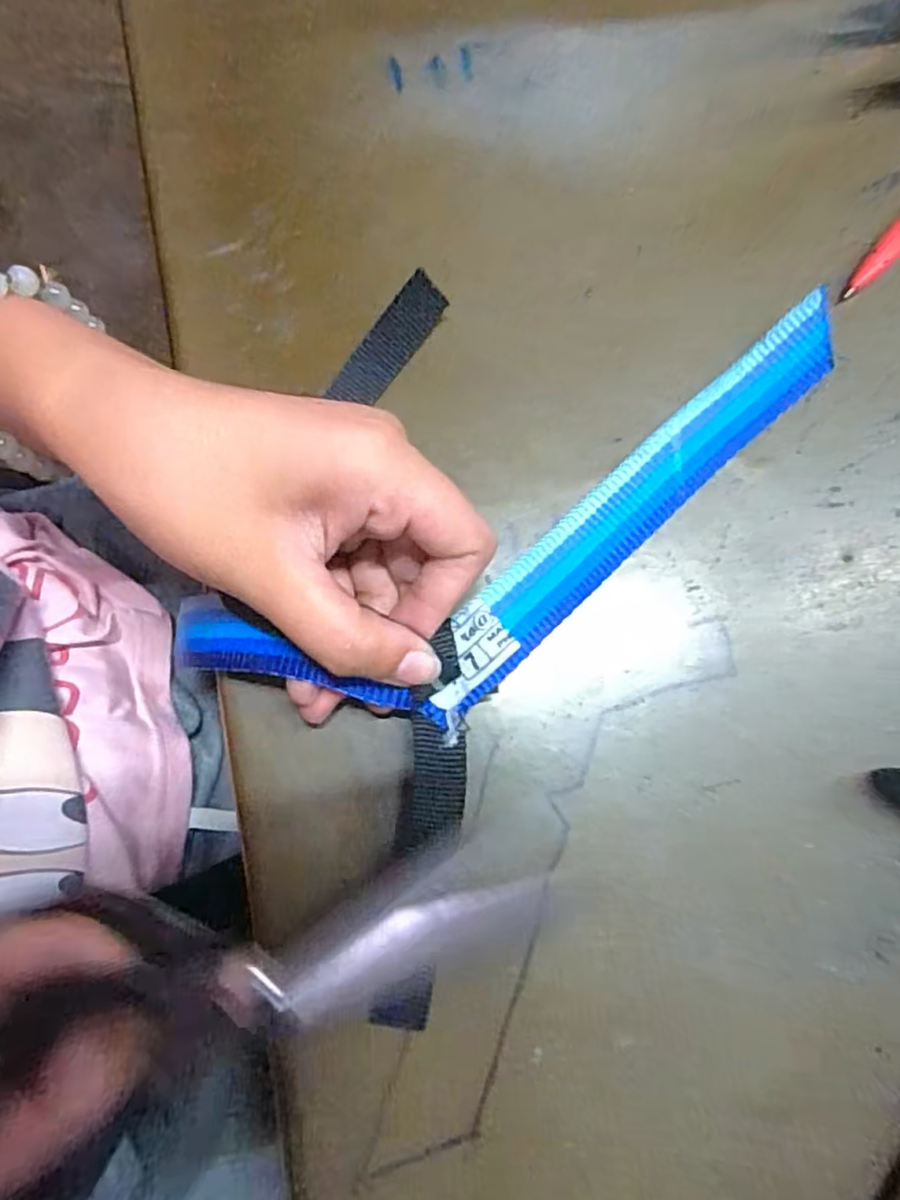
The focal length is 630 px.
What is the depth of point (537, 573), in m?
0.199
